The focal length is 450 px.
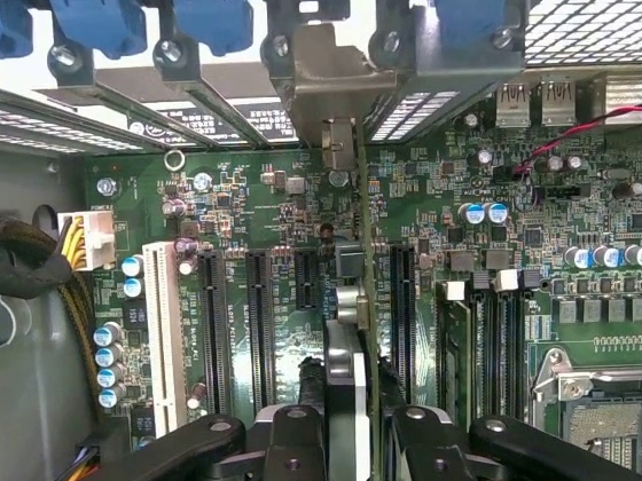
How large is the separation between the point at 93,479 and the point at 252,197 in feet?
0.43

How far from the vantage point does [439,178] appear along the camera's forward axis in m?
0.19

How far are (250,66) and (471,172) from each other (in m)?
0.13

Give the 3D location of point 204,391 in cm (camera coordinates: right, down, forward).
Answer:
(-5.1, 6.6, 19.8)

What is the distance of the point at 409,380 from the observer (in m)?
0.20

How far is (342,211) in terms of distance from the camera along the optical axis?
0.637 feet

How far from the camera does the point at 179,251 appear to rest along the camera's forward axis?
187 mm

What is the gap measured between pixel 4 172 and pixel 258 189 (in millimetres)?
92

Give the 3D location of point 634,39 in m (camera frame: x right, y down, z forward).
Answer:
(0.092, -0.059, 0.130)

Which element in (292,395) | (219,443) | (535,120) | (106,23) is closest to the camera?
(106,23)

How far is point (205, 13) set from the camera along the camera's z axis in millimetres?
72

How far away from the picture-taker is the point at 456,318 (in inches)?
7.00

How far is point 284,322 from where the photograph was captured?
0.651 ft

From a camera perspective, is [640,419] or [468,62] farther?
[640,419]

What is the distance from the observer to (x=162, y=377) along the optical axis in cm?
18.9

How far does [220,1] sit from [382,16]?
0.03 m

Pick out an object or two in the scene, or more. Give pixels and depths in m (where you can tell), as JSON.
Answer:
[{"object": "gpu", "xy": [345, 339]}, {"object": "blue latches", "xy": [213, 2], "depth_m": 0.071}, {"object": "green motherboard", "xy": [494, 266], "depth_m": 0.191}]

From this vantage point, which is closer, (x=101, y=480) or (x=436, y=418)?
(x=101, y=480)
